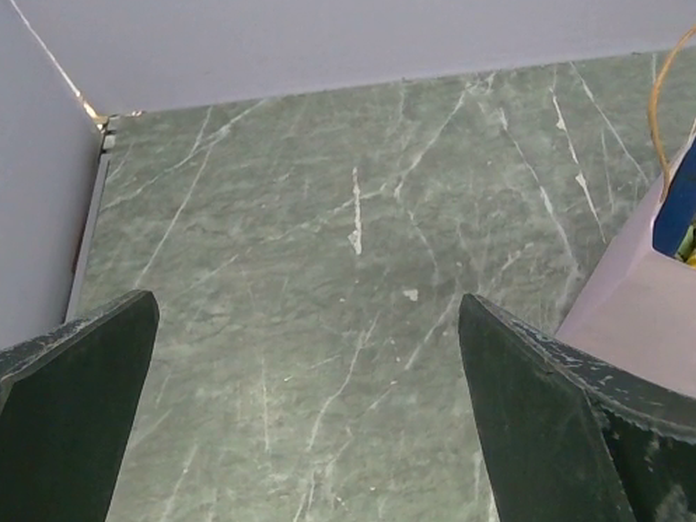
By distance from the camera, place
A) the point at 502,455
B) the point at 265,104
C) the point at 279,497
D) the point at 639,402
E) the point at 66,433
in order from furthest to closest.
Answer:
the point at 265,104
the point at 279,497
the point at 502,455
the point at 66,433
the point at 639,402

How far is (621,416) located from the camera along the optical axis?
78mm

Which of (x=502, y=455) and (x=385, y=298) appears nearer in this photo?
(x=502, y=455)

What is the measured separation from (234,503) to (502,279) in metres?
0.29

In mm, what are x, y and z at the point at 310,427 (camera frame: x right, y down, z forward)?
(-31, 136, 452)

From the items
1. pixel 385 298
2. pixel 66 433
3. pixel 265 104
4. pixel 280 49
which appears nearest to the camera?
pixel 66 433

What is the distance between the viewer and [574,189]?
538 mm

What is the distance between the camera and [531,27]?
1.941 feet

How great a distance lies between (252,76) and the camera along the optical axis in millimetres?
625

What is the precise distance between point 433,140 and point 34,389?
533 mm

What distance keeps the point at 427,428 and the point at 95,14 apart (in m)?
0.51

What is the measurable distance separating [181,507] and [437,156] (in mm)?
403

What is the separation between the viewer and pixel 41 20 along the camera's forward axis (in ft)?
1.77

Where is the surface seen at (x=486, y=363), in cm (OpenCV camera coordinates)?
(3.4, 2.5, 13.6)

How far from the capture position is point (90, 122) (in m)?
0.65

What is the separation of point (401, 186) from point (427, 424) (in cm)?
23.5

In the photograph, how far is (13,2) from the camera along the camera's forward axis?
1.699 ft

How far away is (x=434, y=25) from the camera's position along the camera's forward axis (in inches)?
22.88

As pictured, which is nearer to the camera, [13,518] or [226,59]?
[13,518]

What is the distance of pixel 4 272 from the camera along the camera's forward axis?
0.48m

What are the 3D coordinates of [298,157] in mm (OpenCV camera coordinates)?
(-53, -112, 590)

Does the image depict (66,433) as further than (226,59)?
No

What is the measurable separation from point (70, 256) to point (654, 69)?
672mm
